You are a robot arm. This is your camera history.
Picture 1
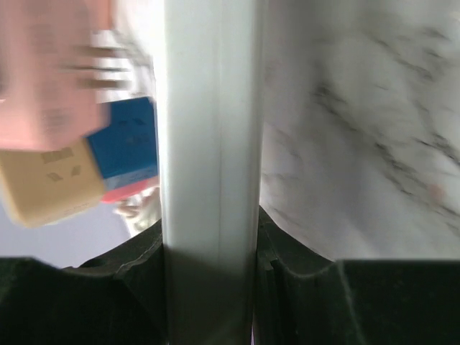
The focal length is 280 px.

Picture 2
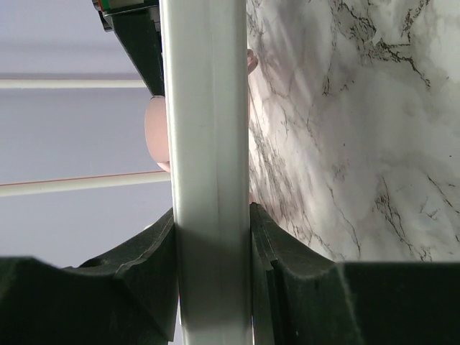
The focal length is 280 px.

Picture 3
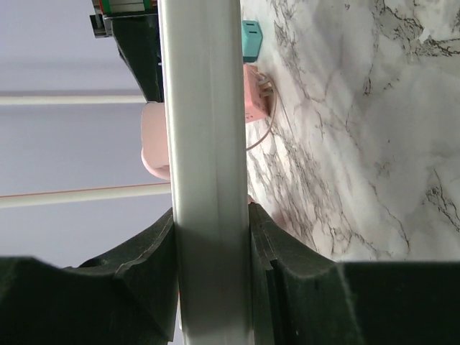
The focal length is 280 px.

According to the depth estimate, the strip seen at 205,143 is 108 millimetres from the camera.
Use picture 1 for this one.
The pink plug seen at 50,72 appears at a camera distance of 95 millimetres.
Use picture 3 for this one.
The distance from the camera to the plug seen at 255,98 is 370 millimetres.
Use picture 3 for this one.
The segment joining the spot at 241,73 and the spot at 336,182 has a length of 181 millimetres.
